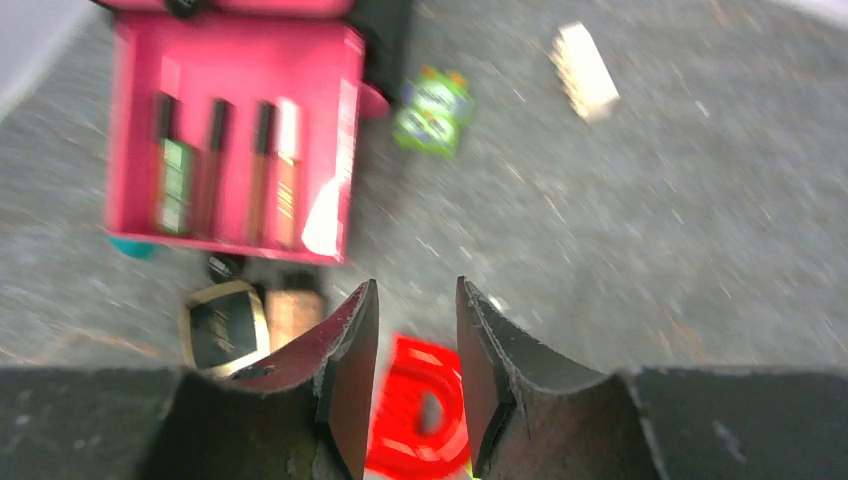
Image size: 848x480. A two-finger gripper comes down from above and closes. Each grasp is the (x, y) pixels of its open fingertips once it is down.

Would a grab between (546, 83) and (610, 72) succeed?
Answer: Yes

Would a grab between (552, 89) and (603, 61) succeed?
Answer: Yes

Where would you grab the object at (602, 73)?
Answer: [[538, 90], [624, 78]]

